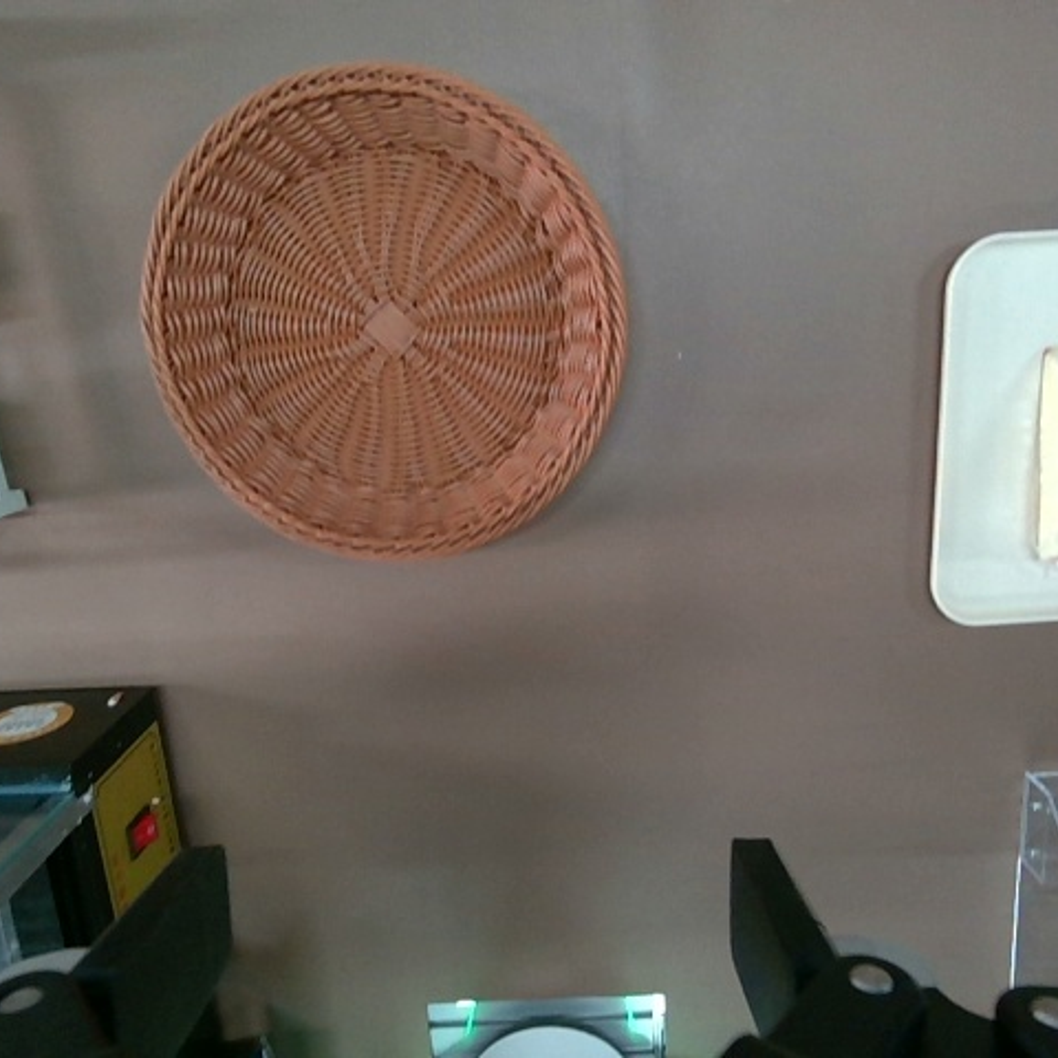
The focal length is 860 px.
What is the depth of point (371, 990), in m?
0.718
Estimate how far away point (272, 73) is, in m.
0.528
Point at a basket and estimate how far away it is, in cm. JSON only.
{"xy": [382, 307], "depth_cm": 56.1}
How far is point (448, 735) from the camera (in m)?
0.651
